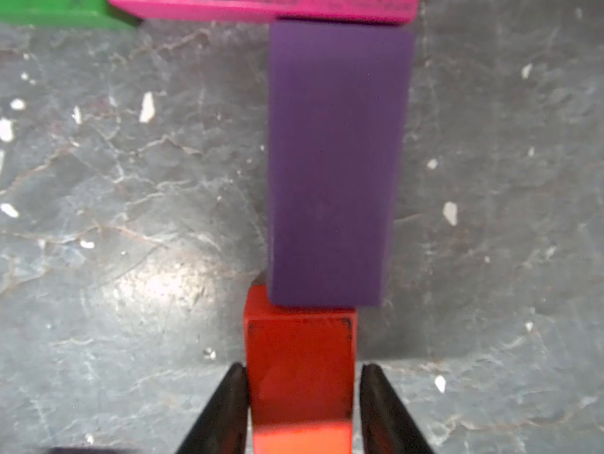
### How far are the gripper fingertips from the purple block seen at (340,68)?
Approximately 8.0 cm

